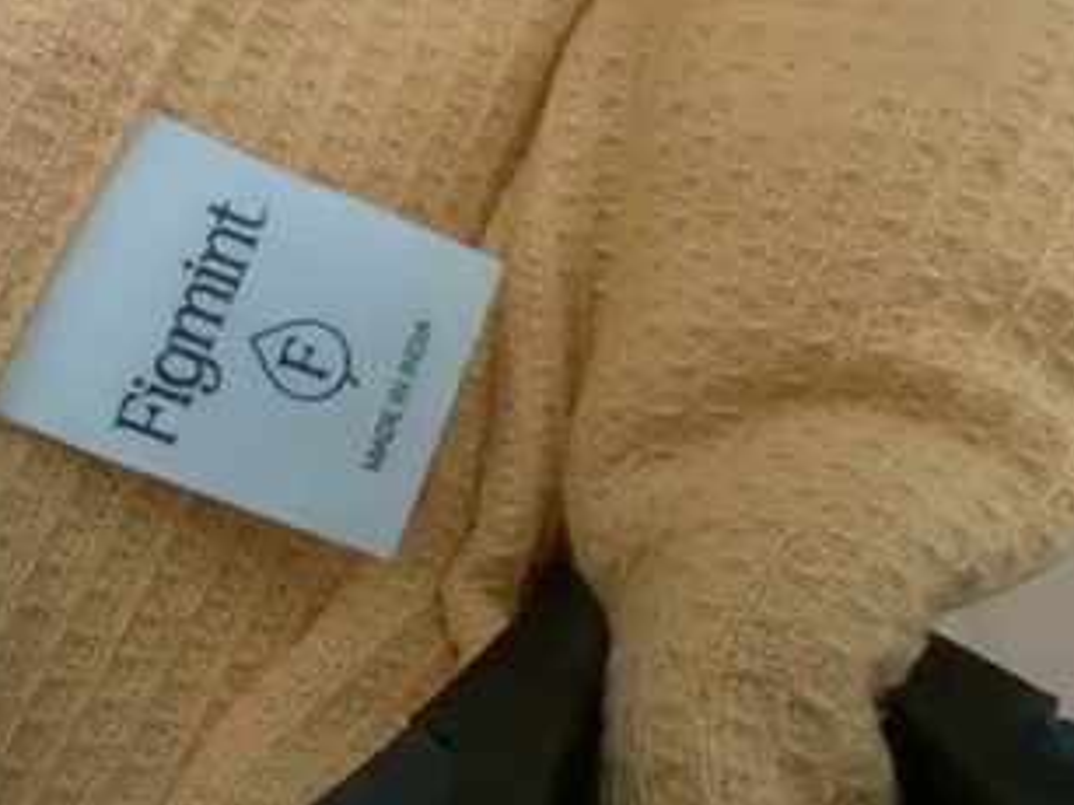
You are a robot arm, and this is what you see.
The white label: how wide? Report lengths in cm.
About 4 cm.
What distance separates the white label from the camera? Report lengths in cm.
About 10 cm.
